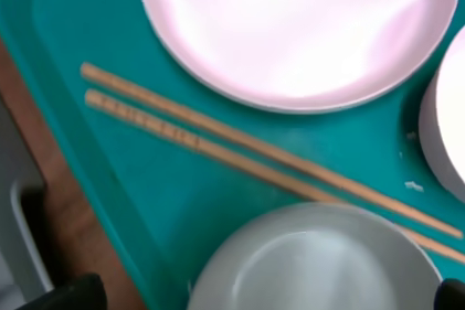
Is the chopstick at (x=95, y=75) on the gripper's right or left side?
For the chopstick at (x=95, y=75), it's left.
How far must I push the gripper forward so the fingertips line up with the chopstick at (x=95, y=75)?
Around 141 millimeters forward.
